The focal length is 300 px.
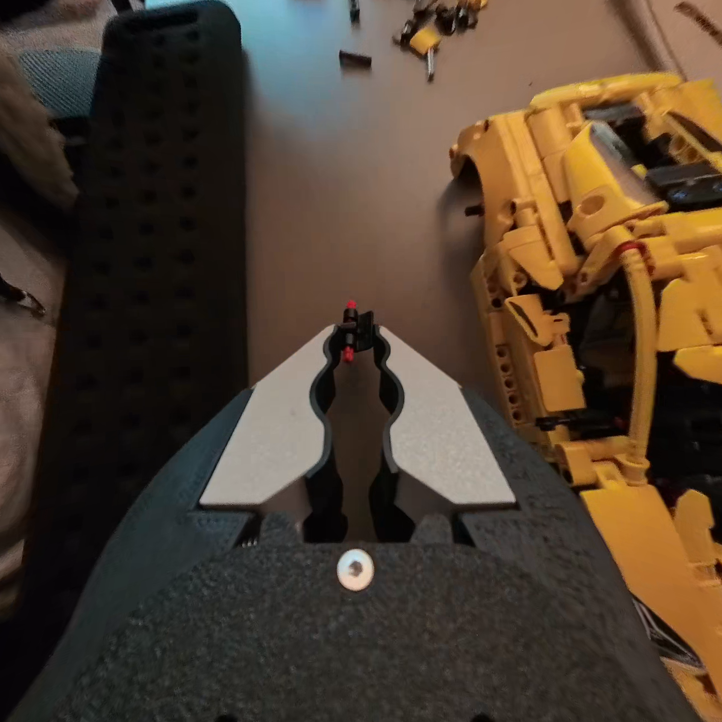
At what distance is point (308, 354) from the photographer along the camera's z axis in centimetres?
11.1

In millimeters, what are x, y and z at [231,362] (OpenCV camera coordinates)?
(-68, 1, 158)

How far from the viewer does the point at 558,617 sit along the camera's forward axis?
4.4 cm

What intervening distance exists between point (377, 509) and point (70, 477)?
0.470 feet

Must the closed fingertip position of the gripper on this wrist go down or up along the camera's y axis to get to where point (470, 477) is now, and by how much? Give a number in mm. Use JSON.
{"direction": "down", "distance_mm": 41}

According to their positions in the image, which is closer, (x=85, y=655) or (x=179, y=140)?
(x=85, y=655)

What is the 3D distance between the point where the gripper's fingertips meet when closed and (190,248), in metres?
0.106

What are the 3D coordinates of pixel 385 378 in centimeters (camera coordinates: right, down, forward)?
(0.8, 0.6, 10.4)

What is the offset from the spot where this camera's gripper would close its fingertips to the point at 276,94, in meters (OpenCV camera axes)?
(-0.060, -0.177, 0.066)

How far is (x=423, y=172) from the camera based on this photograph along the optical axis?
19.5cm

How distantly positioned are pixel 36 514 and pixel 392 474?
0.564 feet

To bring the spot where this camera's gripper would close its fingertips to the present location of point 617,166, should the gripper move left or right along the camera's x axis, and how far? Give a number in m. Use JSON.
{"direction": "right", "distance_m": 0.100}

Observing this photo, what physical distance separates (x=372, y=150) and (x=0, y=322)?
222mm

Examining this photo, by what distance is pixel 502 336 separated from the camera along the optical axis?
0.153m

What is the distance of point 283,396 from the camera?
0.092 meters

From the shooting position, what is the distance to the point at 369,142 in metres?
0.203

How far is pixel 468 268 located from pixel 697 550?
0.147m

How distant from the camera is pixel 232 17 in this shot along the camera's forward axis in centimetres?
22.1

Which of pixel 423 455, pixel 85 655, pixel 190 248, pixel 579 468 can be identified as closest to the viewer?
pixel 85 655

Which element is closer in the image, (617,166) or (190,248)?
(617,166)

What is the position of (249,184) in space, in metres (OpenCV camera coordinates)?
(-0.074, -0.116, 0.200)

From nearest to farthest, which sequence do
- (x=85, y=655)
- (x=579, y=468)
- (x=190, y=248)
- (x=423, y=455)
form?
(x=85, y=655) → (x=423, y=455) → (x=579, y=468) → (x=190, y=248)

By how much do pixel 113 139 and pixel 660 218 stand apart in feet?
0.932

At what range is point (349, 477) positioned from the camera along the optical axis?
0.152 m

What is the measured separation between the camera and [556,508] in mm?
62

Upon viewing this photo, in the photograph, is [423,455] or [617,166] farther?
[617,166]

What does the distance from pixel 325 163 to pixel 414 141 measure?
0.200 ft
